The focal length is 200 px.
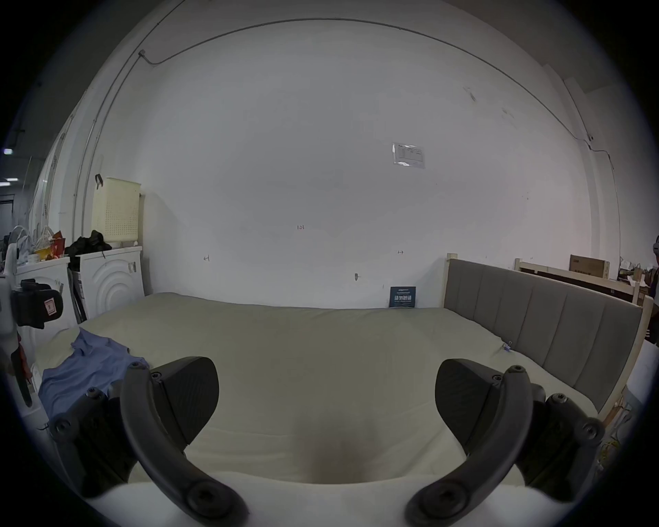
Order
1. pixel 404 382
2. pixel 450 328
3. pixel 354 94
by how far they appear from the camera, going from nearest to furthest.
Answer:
pixel 404 382 → pixel 450 328 → pixel 354 94

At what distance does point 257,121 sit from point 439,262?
5.141 ft

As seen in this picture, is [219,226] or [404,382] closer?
[404,382]

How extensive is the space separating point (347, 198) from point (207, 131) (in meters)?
1.167

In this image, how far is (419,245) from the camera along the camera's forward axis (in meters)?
1.164

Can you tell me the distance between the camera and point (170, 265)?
114.4 centimetres

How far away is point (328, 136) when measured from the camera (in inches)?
42.13

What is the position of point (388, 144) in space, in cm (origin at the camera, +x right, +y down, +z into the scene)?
(38.5, -78.0, 108.2)

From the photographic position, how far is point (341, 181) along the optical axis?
1.110 m

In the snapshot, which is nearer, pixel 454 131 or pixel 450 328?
pixel 450 328

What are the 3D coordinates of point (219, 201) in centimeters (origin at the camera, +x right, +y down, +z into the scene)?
(-71.6, -40.9, 110.3)

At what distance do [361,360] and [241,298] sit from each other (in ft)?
2.942

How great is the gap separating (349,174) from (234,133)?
2.788ft

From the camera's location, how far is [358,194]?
112.2cm

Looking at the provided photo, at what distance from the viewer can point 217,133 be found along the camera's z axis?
1.038 metres

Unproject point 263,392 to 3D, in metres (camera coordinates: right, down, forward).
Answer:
(-0.175, 0.340, 0.425)

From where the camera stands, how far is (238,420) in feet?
1.043

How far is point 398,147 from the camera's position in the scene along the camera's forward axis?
1084 mm

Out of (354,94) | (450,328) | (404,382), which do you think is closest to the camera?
(404,382)

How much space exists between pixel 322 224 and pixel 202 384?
1.112 metres

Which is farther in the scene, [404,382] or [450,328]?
[450,328]

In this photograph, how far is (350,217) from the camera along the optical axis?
3.732 ft

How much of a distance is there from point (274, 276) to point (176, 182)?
1.046m
